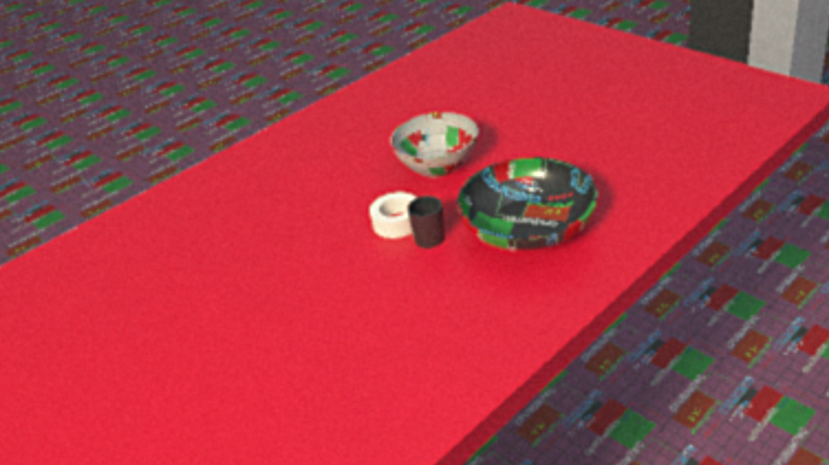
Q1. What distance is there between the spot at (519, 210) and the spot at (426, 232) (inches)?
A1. About 4 inches

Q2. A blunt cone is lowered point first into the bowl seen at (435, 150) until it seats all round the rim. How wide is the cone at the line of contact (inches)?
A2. About 4 inches

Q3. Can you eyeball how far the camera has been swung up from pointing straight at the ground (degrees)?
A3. About 53 deg

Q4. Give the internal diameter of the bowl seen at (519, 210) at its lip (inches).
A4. About 5 inches

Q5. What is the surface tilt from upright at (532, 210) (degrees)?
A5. About 89 deg

